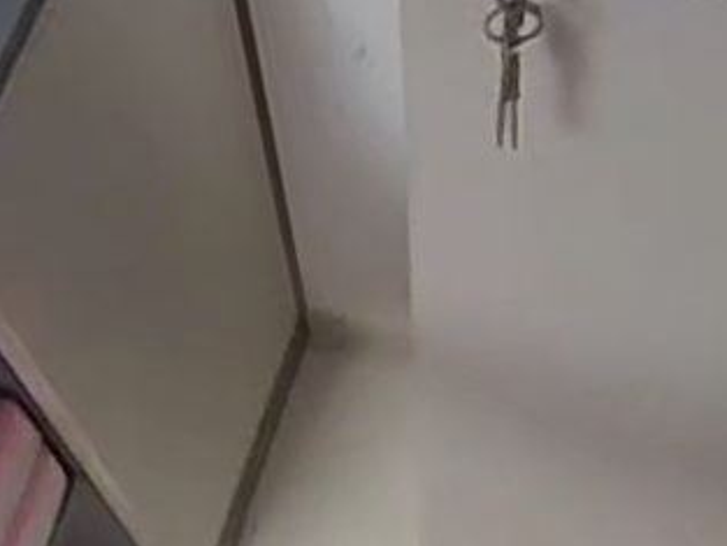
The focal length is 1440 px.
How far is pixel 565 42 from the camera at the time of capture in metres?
0.57

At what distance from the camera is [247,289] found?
1184 millimetres

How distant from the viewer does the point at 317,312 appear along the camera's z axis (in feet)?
4.32

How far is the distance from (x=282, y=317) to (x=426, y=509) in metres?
0.23

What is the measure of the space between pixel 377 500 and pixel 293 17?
502 mm

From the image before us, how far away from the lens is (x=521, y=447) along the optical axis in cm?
128.2

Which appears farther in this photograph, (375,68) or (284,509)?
(284,509)

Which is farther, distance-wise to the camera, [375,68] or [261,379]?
[261,379]

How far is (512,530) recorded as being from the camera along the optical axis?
132.1cm

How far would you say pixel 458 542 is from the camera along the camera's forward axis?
132.9cm

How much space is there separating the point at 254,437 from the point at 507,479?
9.26 inches

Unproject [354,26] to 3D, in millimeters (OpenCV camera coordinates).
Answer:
(-6, -171, 1017)

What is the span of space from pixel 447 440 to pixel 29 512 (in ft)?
1.68

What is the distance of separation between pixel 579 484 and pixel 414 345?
0.20m

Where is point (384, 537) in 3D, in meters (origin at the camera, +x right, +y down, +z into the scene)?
(0.020, 0.248, 1.338)

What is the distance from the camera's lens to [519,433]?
1.27 meters

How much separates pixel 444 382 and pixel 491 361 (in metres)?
0.06

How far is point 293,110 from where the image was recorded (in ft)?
3.71

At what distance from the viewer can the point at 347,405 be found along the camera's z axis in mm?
1321

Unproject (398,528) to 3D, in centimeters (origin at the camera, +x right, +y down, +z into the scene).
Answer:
(3.3, 24.0, 133.8)
